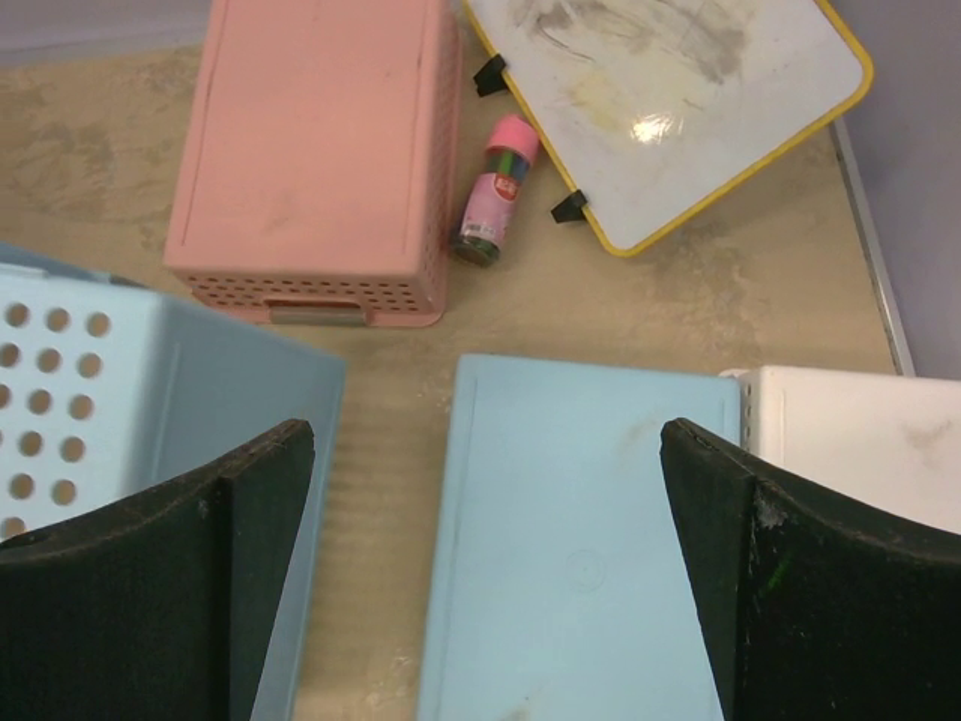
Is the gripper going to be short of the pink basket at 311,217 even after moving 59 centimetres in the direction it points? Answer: No.
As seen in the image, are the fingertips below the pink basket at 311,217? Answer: Yes.
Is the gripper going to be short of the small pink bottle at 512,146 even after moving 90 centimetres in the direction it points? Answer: No.
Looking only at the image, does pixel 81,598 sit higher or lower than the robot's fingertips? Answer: Lower.
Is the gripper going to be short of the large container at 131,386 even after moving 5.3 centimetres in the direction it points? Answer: No.
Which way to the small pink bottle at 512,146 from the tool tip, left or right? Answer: right
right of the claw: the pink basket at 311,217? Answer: No.
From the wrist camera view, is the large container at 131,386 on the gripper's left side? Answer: Yes.
